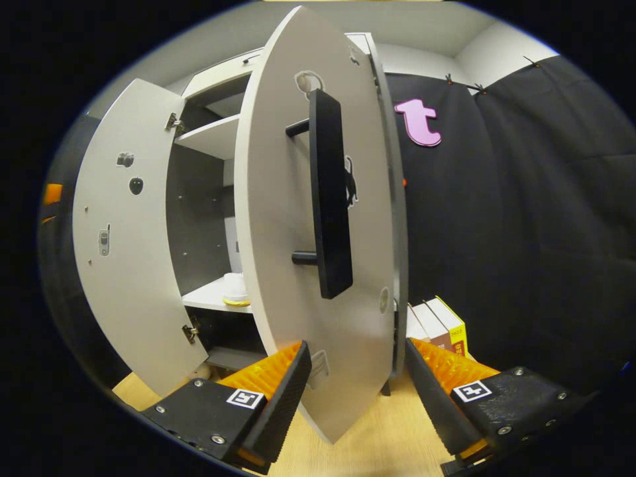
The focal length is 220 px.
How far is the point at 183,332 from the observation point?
393 mm

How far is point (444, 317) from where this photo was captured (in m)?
0.351

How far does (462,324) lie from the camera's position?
298 mm

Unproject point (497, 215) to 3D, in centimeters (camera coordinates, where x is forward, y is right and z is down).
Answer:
(60.0, 69.6, -11.1)

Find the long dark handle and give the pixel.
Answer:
[328, 192]

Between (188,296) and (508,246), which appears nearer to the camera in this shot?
(188,296)

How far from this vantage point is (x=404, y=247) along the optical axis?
0.985ft

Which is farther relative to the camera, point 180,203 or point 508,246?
point 508,246

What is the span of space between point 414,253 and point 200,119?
89.0 centimetres

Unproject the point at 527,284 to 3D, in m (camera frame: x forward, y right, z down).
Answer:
(0.501, 0.820, 0.207)

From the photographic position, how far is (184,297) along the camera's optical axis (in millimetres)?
441

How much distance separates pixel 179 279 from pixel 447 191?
35.74 inches

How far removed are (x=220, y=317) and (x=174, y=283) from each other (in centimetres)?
24.3

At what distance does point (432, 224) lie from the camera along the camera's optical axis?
667mm

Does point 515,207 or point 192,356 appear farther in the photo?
point 515,207

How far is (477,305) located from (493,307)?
9.1 cm

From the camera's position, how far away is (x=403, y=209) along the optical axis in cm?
29.4

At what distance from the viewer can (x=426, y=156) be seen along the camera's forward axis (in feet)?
2.136
